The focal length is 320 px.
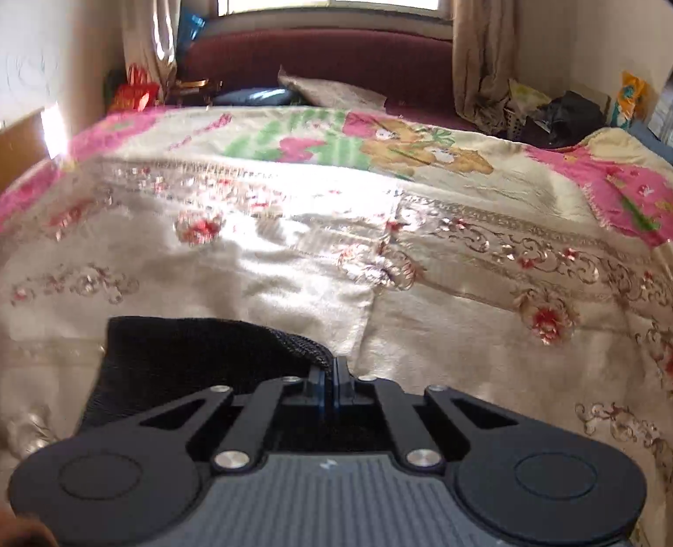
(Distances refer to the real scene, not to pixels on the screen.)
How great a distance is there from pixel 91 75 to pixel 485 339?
252.4 centimetres

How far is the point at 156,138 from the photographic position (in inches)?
27.41

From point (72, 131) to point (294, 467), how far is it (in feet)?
7.81

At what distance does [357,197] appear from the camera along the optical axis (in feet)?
1.56

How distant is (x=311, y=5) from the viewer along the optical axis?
1.48m

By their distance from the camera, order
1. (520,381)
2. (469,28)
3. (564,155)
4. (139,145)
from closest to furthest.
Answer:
(520,381), (139,145), (564,155), (469,28)

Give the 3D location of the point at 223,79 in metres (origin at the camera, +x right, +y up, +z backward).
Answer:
(-0.655, 1.161, -1.613)

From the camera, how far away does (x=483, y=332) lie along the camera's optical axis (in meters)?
0.31

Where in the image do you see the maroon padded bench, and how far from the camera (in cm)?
(332, 58), 154.3 cm

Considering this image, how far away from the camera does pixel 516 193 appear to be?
0.54 meters

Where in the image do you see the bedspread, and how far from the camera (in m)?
(442, 308), 0.327 m

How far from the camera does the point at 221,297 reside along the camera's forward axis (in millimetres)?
316

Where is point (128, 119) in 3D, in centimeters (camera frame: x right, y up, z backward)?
(-70.0, 53.4, -85.4)

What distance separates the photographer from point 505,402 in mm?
251

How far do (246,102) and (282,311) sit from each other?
4.457ft

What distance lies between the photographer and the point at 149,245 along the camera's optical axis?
0.36 metres

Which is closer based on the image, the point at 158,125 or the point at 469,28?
the point at 158,125

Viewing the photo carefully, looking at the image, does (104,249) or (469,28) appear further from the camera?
(469,28)

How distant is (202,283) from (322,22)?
76.02 inches

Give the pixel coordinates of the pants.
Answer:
[192,351]
